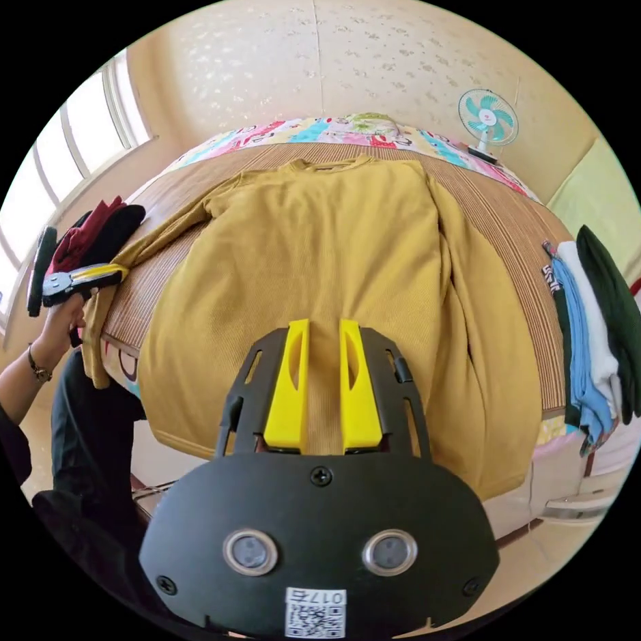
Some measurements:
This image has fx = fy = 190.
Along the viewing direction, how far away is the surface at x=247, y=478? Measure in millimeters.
41 millimeters

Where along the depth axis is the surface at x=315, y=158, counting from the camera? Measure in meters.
0.536 meters

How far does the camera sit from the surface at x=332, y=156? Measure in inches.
21.3 inches

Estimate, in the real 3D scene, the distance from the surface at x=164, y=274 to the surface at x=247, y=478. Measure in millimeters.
395 millimeters

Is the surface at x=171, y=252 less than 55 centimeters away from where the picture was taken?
yes

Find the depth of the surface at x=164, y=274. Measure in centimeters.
28.9 centimeters

